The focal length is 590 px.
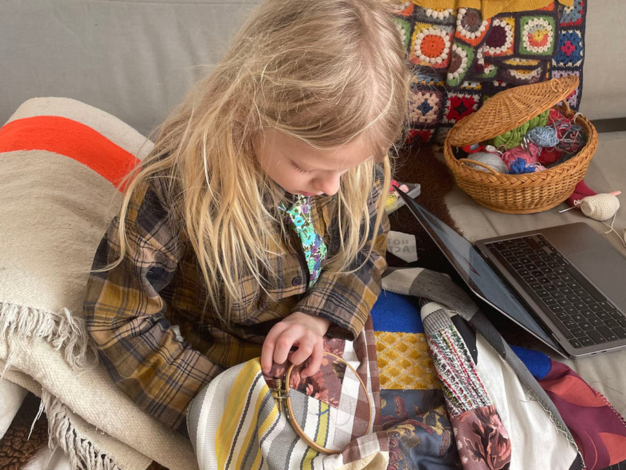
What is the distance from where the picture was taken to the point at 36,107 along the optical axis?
44.1 inches

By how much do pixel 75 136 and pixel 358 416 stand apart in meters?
0.71

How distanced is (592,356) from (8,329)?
2.95ft

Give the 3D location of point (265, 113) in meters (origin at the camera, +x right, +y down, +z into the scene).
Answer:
(-0.06, -0.14, 0.70)

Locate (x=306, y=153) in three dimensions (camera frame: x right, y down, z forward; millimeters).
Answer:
(-8, -97, 703)

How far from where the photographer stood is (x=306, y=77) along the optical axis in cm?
66

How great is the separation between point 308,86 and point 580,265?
744mm

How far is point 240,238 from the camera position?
2.67ft

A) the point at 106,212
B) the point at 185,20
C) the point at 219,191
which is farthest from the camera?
the point at 185,20

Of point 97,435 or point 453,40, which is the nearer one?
point 97,435

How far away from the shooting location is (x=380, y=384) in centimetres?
91

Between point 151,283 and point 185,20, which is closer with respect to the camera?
point 151,283

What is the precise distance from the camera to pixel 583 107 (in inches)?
60.7

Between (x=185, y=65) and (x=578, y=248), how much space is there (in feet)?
3.03

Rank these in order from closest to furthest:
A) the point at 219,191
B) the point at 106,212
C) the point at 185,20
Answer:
the point at 219,191 → the point at 106,212 → the point at 185,20

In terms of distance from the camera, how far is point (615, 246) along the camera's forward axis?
46.6 inches

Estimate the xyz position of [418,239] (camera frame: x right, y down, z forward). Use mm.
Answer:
(224, 9, 1252)

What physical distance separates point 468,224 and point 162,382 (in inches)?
29.6

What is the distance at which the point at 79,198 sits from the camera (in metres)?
1.00

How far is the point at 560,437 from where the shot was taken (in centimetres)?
87

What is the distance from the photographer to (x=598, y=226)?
1.25 metres

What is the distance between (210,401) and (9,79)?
89cm

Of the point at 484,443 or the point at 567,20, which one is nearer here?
the point at 484,443
